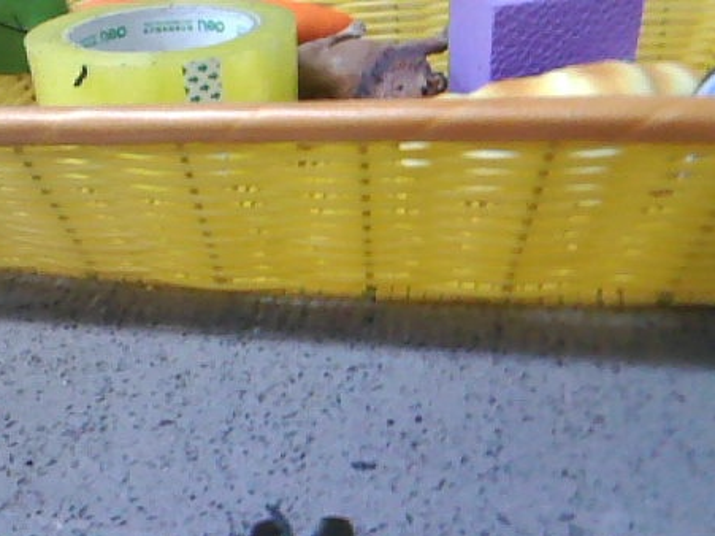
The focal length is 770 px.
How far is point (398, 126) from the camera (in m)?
0.175
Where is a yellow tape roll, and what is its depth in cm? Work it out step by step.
Location: (175, 62)
Opposite edges: (29, 55), (295, 49)
Span in the image = √((295 − 29)² + (55 − 49)²) = 266 px
Real span ≈ 10.5 cm
Depth = focal length × real span ÷ span in the image = 770 × 10.5 ÷ 266 = 30.4 cm
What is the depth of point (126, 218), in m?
0.223
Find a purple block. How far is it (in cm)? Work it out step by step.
Location: (501, 38)
Opposite edges: (451, 45), (636, 45)
Span in the image = 636 − 451 = 185 px
Real span ≈ 7.8 cm
Depth = focal length × real span ÷ span in the image = 770 × 7.8 ÷ 185 = 32.5 cm
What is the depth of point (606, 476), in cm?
18.6
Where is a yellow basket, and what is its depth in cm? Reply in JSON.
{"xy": [533, 199], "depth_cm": 19.0}
